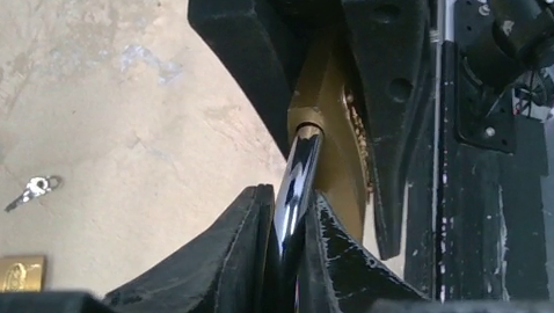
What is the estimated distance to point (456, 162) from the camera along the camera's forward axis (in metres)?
0.502

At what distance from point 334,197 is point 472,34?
1.598 ft

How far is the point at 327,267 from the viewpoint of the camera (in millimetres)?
86

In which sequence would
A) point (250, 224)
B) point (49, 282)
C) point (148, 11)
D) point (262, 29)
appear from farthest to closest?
point (148, 11), point (49, 282), point (262, 29), point (250, 224)

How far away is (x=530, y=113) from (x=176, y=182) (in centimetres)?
39.3

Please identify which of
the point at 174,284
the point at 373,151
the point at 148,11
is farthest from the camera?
the point at 148,11

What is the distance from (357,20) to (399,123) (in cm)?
4.5

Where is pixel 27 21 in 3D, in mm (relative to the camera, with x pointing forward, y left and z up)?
(454, 224, 122)

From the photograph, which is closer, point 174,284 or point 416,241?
point 174,284

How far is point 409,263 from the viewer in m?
0.455

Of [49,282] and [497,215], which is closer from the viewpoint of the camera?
[49,282]

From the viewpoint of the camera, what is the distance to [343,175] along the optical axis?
0.151 meters

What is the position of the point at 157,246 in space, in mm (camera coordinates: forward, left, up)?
(410, 94, -70)

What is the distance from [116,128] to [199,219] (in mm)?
107

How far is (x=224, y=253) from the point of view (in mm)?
94

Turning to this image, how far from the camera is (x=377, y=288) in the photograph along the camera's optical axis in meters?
0.077

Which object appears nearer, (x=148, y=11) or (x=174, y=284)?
(x=174, y=284)

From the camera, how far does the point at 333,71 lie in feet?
0.498

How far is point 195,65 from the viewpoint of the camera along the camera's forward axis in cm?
47.8

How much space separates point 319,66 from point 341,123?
0.019 metres

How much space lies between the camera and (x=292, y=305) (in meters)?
0.120

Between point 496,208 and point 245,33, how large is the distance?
1.397ft

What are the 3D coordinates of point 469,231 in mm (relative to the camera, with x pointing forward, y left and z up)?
(476, -186, -72)
